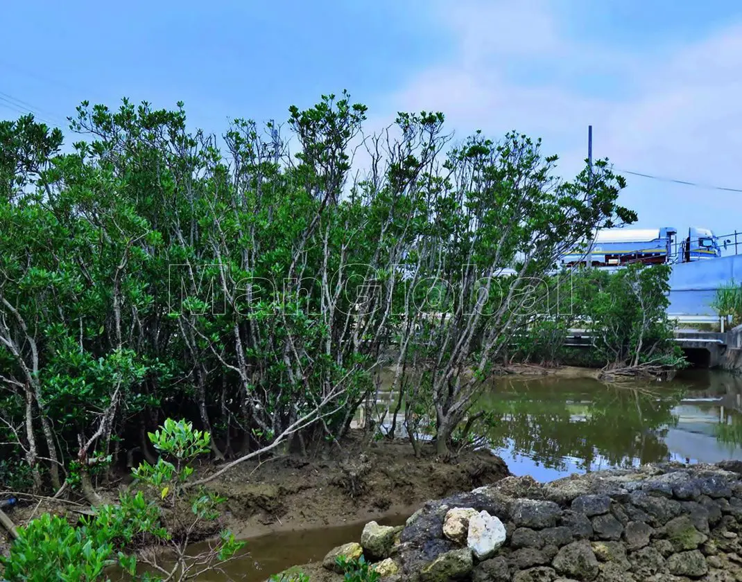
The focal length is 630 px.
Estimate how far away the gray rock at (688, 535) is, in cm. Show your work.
Opposite edges: (673, 518), (695, 548)
Actual size: about 25.7 cm
Apparent size = sqrt((695 - 673)^2 + (548 - 518)^2) = 37 px
Distance from the camera = focal length * actual size / apparent size = 630 * 25.7 / 37 = 437.6 cm
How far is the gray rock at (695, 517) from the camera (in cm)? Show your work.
Opposite edges: (686, 501), (708, 533)
Actual size: about 27.7 cm
Apparent size = sqrt((708 - 686)^2 + (533 - 501)^2) = 39 px
Distance from the camera = focal length * actual size / apparent size = 630 * 27.7 / 39 = 447.5 cm
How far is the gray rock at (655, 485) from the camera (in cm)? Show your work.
Opposite edges: (641, 484), (672, 491)
Actual size: about 23.0 cm
Apparent size = sqrt((672 - 641)^2 + (491 - 484)^2) = 32 px
Distance from the camera = focal length * actual size / apparent size = 630 * 23.0 / 32 = 452.8 cm
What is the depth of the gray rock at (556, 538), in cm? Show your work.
Opposite edges: (540, 535), (572, 535)
Actual size: about 21.1 cm
Apparent size = 572 - 540 = 32 px
Distance from the camera = focal length * actual size / apparent size = 630 * 21.1 / 32 = 415.4 cm
